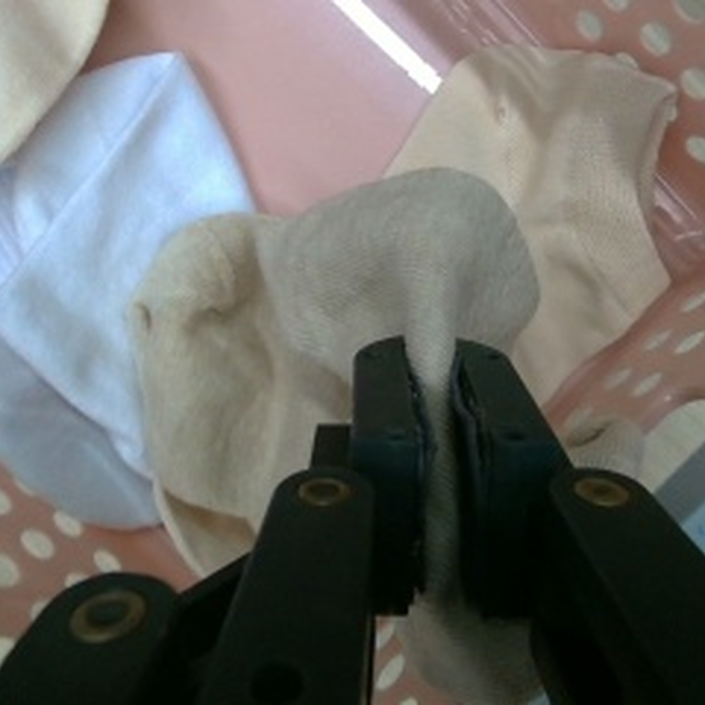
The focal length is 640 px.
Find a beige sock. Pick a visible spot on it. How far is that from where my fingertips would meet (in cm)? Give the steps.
Where the fingertips would meet: pixel (419, 389), depth ~ 11.2 cm
Beige sock: pixel (544, 118), depth ~ 18.2 cm
Ahead = object depth - fingertip depth = 18.2 - 11.2 = 7.0 cm
Right of the fingertips ~ 4.2 cm
Down from the fingertips ~ -7.3 cm
Total distance = sqrt(ahead**2 + right**2 + down**2) = sqrt(7.0**2 + 4.2**2 + (-7.3)**2) = 11.0 cm
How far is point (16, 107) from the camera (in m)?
0.149
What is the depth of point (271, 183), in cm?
18.8
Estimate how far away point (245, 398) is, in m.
0.161
